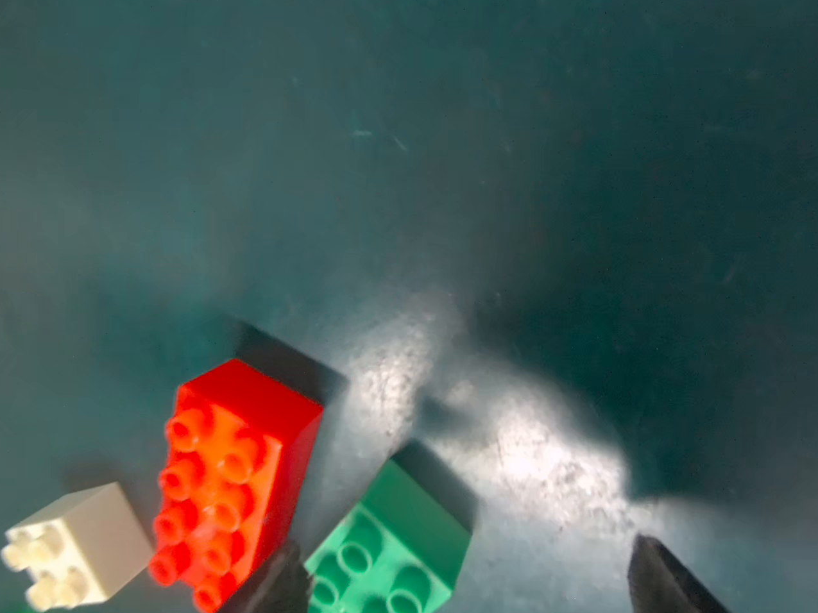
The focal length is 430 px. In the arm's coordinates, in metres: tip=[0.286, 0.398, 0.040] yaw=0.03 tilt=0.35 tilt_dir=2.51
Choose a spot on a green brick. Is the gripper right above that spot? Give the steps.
Green brick: pixel (385, 565)
Going straight down, the gripper lands at: (484, 487)
Error right in the image ≈ -0.020 m
Error up in the image ≈ -0.009 m
Image right, in the arm's axes = (cos(yaw), sin(yaw)) = (cos(0.03), sin(0.03)) = (1.000, 0.030)
Image up, in the arm's axes = (-sin(yaw), cos(yaw)) = (-0.030, 1.000)
Move = error right × image right + error up × image up = -0.020 × (1.000, 0.030) + (-0.009) × (-0.030, 1.000) = (-0.020, -0.010) m
Target = tip + move = (0.286, 0.398) + (-0.020, -0.010) = (0.266, 0.388) m
Length of the move = √((-0.020)² + (-0.010)²) = 0.022 m
Lined up (within 0.02 m)? 0.022 ≥ 0.02, so no
